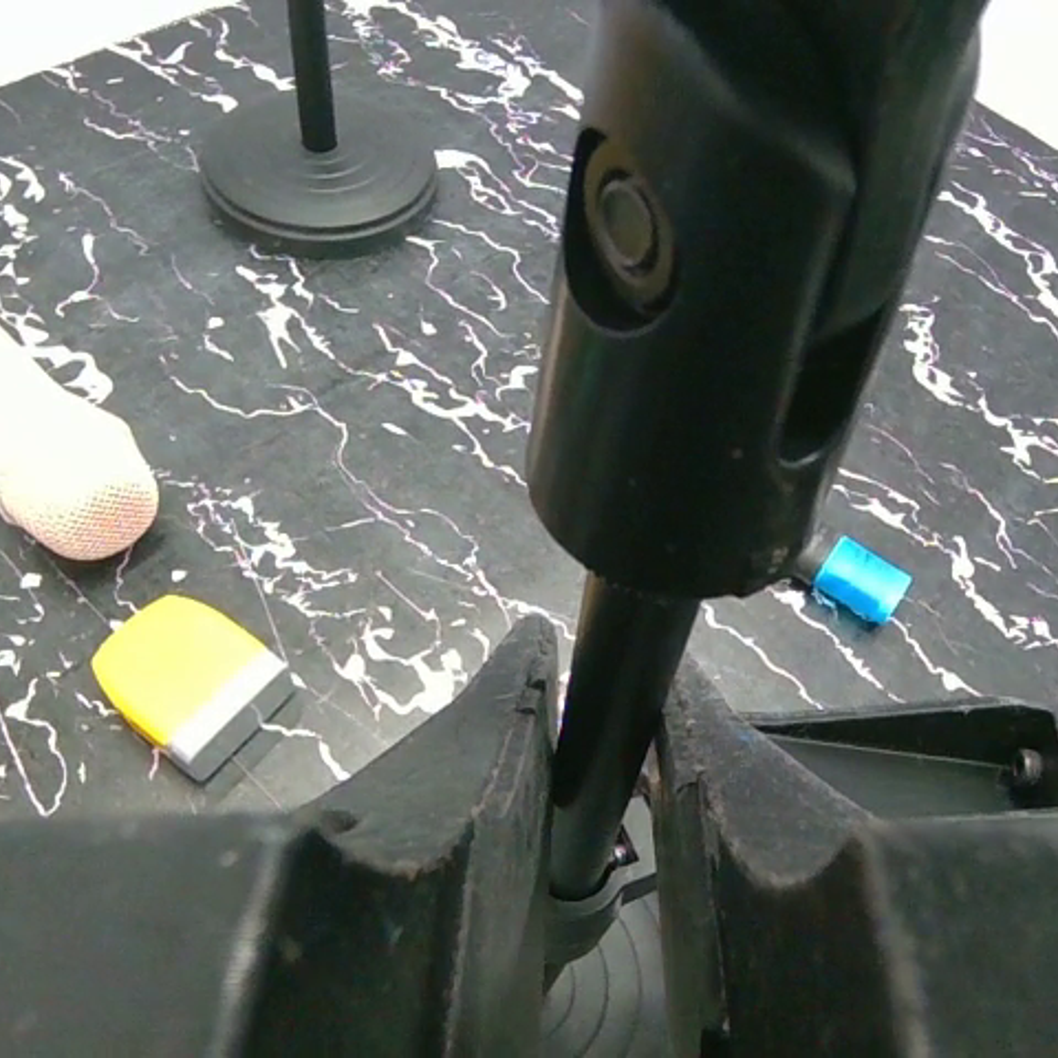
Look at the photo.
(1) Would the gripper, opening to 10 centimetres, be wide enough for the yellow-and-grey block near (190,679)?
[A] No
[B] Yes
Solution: B
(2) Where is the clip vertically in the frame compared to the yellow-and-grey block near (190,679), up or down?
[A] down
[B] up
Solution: B
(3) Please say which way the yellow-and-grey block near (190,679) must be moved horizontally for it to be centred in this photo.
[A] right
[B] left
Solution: A
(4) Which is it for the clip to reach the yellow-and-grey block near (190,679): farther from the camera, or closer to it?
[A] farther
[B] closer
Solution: A
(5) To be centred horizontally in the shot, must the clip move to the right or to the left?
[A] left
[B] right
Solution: A
